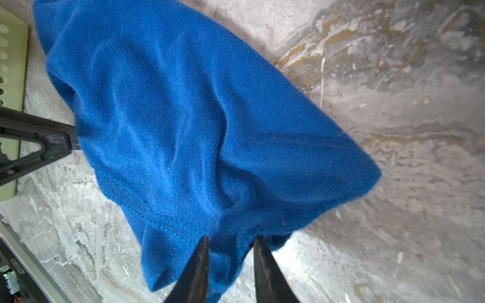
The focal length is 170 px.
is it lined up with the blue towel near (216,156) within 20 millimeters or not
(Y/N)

N

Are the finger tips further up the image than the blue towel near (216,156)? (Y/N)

N

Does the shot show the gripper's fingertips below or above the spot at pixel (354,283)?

above

